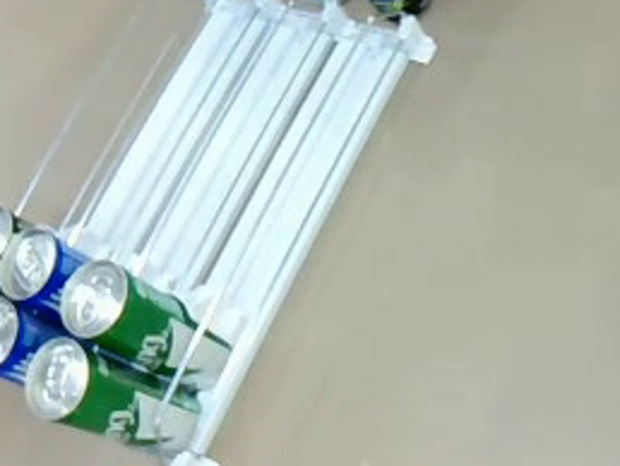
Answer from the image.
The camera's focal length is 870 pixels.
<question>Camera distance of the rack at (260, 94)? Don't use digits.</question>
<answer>Seventy-three centimetres.</answer>
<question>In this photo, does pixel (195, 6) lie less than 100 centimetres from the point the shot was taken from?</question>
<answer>Yes.</answer>
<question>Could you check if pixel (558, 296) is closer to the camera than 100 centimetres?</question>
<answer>Yes.</answer>
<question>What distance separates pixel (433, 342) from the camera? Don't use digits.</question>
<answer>Fifty-eight centimetres.</answer>
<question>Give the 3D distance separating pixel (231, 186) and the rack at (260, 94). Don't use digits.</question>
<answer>Eight centimetres.</answer>
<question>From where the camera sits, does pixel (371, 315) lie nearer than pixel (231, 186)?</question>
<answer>Yes.</answer>
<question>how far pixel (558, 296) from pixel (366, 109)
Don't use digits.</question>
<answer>Twenty-two centimetres.</answer>
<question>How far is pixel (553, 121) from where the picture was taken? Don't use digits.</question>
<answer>Sixty centimetres.</answer>
